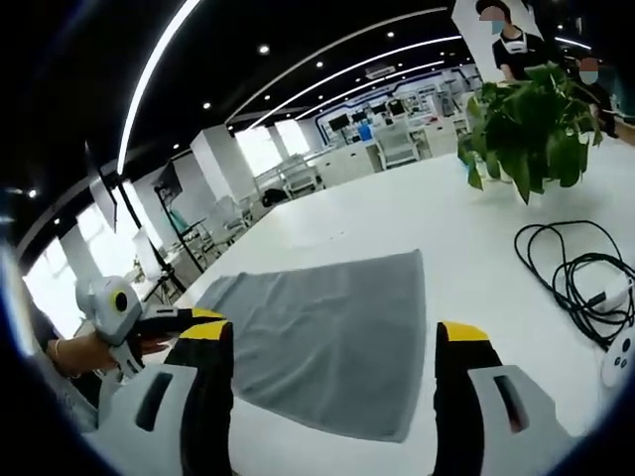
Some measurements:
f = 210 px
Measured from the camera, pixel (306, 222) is 83.9 cm away.
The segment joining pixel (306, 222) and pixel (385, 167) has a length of 208.9 cm.
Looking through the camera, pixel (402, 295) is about 31.8 cm away.
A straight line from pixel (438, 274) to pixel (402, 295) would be 7.2 cm long.
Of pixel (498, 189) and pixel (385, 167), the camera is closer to pixel (498, 189).
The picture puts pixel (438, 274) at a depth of 31.7 cm.
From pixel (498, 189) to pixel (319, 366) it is 58.5 cm.
